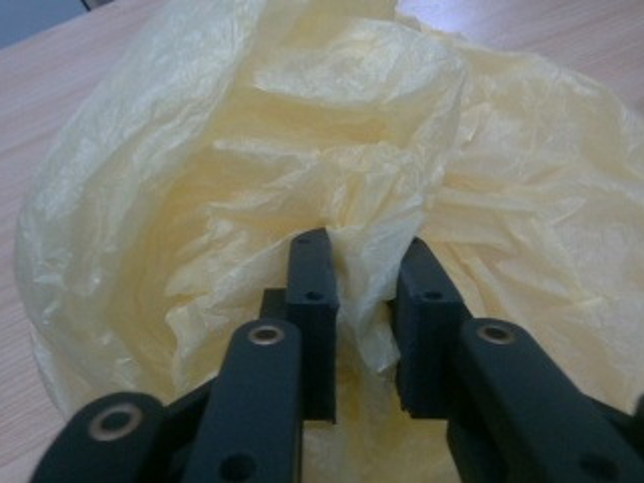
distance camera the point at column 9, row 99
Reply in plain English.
The range from the camera to the point at column 9, row 99 is 11.8 in.
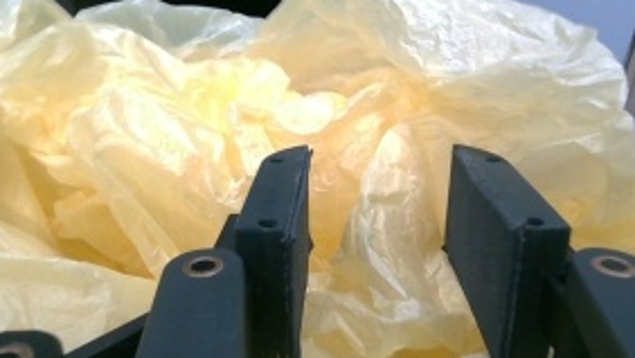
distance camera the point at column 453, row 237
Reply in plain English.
The range from the camera to the point at column 453, row 237 is 4.1 in.
